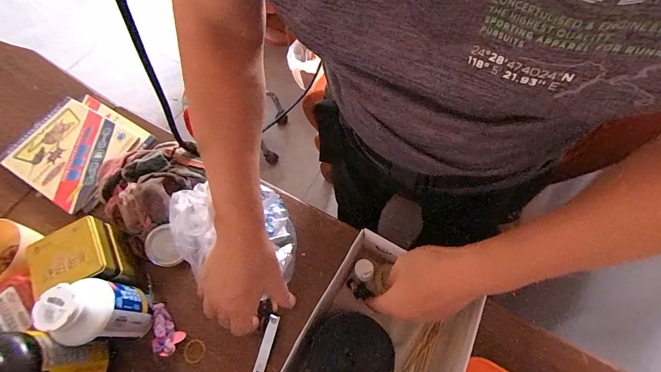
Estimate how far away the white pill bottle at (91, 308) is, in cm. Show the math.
Endpoints: (32, 319), (148, 303)
True span ≈ 14.5 cm
Apparent span = √((148 - 32)² + (319 - 303)²) = 117 px
Focal length ≈ 320 px
Distance from the camera = focal length · true span / apparent span = 320 · 14.5 / 117 = 39.7 cm
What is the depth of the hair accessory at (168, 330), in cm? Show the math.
Endpoints: (163, 303), (162, 357)
True span ≈ 7.5 cm
Apparent span = √((163 - 162)² + (357 - 303)²) = 54 px
Distance from the camera = focal length · true span / apparent span = 320 · 7.5 / 54 = 44.4 cm
